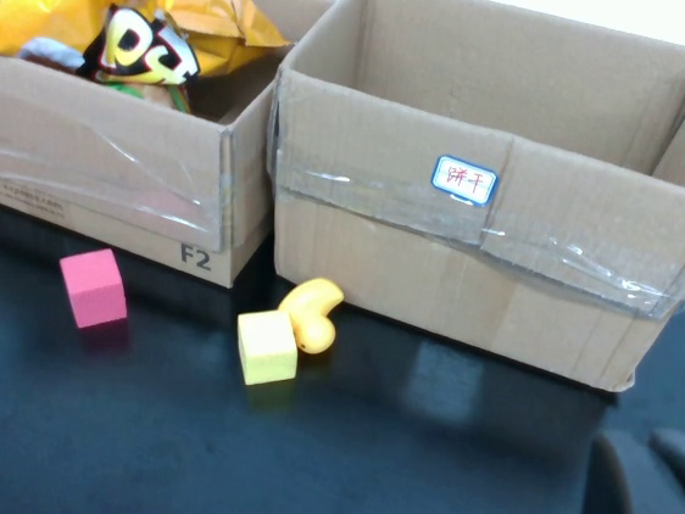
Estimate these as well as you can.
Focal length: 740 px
**which one closer to camera, the spot at column 322, row 414 or the spot at column 577, row 16? Reply in plain English.**
The spot at column 322, row 414 is closer to the camera.

**How far off is the spot at column 187, row 428 from whoever took this picture? Reply in plain English.**
48.3 centimeters or so.

**Estimate the camera's range to the spot at column 566, row 311. Reply in plain English.**
49.8 centimeters from the camera.

**Depth reading at the spot at column 50, row 480? Reply in plain English.**
The depth is 44.7 centimeters.

**Say how far the spot at column 50, row 480 is from the spot at column 389, row 463. Reply in plain English.**
Close to 20.9 centimeters.

